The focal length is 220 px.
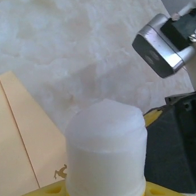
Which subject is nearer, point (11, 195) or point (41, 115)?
point (11, 195)

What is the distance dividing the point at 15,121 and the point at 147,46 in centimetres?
13.1

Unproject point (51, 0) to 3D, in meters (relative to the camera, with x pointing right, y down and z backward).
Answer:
(-0.059, -0.124, -0.294)

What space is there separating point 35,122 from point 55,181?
0.058m

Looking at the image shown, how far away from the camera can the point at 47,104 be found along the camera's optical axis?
0.754 ft

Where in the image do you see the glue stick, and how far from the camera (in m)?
[106,160], 0.058 m

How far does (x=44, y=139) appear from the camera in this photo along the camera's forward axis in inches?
8.33

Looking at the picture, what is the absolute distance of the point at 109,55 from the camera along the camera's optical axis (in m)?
0.324

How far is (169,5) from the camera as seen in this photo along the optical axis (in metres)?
0.573

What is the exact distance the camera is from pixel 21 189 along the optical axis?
0.182 meters

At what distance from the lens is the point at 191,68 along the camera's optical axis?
0.174 meters

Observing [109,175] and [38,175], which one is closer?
[109,175]

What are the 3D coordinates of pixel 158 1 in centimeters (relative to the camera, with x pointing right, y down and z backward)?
(13.7, -21.6, -51.0)

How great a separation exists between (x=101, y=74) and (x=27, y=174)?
15.9 centimetres

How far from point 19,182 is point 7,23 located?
16.0 cm

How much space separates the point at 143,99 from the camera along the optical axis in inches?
13.19

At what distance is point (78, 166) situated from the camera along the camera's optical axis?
0.061 metres

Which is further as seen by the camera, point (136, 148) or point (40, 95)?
point (40, 95)
